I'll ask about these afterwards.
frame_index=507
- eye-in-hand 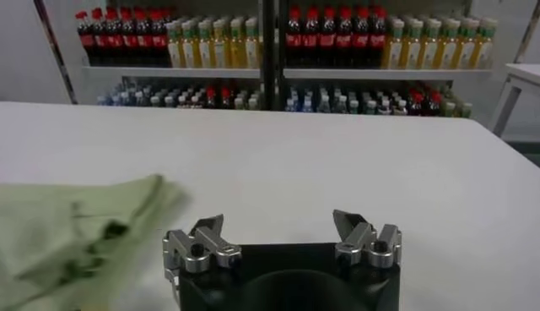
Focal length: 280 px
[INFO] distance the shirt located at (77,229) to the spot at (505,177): 57.0 cm
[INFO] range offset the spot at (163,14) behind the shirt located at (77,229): 96.5 cm
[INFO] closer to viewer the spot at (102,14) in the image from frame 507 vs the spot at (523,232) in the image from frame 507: the spot at (523,232) in the image from frame 507
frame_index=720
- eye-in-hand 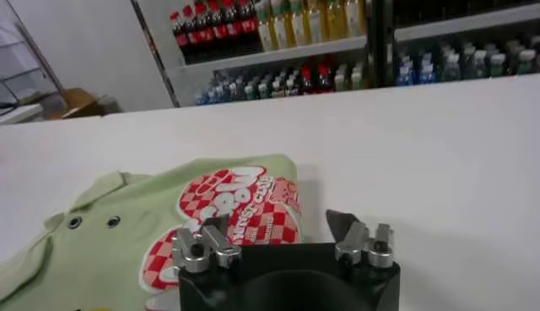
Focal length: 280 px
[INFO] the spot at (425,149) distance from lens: 31.4 cm
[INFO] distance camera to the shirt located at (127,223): 32.0 cm
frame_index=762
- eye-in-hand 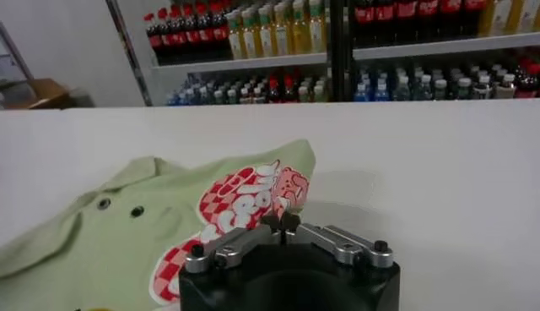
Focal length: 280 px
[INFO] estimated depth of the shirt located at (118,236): 30.6 cm
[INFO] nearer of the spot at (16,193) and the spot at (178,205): the spot at (178,205)
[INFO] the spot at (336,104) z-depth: 51.0 cm
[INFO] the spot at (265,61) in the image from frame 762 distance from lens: 120.2 cm
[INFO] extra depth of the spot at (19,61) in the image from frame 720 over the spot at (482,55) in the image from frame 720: 144.2 cm
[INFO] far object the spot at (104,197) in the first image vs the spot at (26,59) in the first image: the spot at (26,59) in the first image
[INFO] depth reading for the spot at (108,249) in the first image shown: 29.4 cm
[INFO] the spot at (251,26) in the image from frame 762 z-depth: 119.5 cm
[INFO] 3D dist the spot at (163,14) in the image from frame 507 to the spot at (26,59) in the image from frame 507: 143.7 cm
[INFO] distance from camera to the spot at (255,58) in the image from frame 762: 123.9 cm
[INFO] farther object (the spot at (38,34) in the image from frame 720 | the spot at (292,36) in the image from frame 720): the spot at (38,34) in the image from frame 720
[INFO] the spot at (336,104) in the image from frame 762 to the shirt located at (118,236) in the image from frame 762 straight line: 39.7 cm
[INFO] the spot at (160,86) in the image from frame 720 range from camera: 223.5 cm
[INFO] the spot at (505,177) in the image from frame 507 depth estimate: 40.3 cm
